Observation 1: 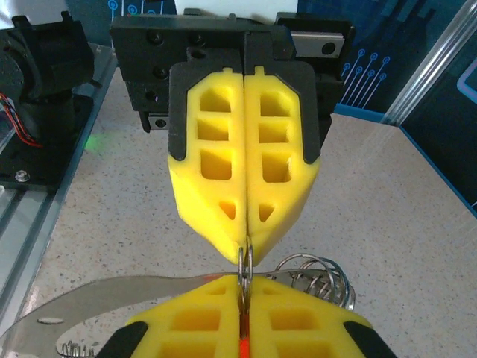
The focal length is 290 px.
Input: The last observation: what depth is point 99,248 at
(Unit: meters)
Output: about 0.303 m
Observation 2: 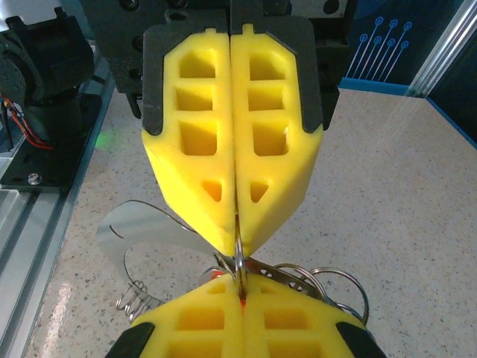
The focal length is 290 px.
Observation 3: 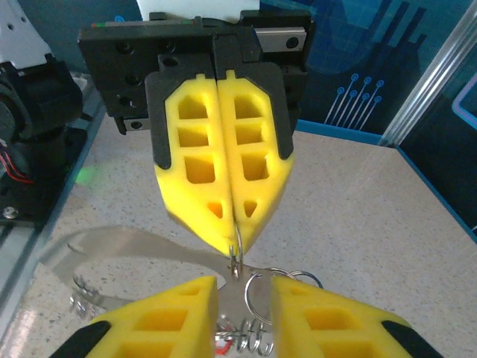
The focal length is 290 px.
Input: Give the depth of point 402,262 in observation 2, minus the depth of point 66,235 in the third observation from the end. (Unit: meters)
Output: 0.053 m
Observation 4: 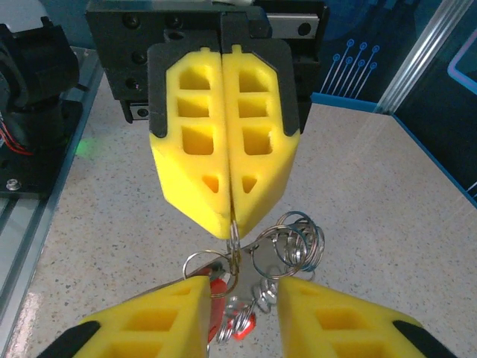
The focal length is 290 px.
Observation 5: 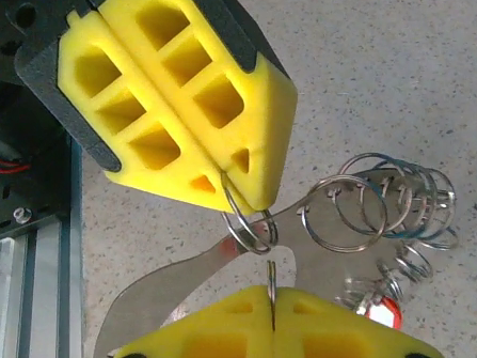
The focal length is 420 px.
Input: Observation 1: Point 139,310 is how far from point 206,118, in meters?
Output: about 0.240 m
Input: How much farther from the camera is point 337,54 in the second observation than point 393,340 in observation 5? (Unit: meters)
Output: 0.053 m
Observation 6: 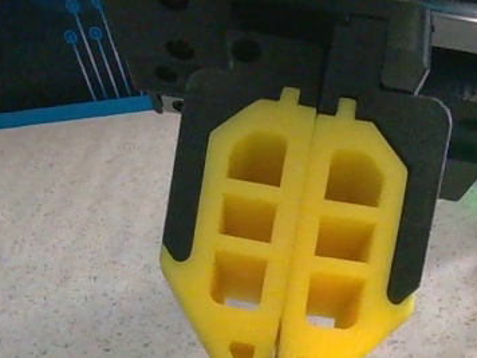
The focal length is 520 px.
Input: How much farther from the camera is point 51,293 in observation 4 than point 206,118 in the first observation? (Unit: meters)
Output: 0.169 m
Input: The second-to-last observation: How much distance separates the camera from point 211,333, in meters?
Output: about 0.073 m
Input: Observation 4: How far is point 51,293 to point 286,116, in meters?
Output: about 0.282 m
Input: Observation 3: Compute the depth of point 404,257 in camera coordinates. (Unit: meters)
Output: about 0.468 m
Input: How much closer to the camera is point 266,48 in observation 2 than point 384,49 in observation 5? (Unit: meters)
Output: 0.279 m
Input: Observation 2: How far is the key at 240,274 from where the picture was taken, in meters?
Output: about 0.077 m
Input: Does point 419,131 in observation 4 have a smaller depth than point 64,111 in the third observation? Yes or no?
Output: no
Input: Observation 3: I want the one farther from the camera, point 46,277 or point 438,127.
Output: point 438,127
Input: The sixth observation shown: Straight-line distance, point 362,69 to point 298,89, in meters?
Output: about 0.013 m
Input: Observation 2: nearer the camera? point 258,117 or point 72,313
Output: point 258,117
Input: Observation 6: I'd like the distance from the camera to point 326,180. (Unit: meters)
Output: about 0.099 m
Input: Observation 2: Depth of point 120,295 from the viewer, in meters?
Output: about 0.269 m
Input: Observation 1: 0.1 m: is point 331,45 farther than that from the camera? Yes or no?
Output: yes
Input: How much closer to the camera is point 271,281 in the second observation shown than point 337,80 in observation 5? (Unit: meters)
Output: 0.277 m
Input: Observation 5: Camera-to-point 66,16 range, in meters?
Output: about 0.101 m
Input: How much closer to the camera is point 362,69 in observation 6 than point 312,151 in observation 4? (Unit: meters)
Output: 0.448 m
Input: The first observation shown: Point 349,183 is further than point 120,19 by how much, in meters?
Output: about 0.406 m
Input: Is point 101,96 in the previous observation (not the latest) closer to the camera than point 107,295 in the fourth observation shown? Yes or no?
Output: yes
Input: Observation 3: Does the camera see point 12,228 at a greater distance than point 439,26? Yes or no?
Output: no
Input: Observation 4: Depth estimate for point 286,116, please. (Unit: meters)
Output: about 0.100 m
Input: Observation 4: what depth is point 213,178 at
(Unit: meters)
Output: about 0.092 m
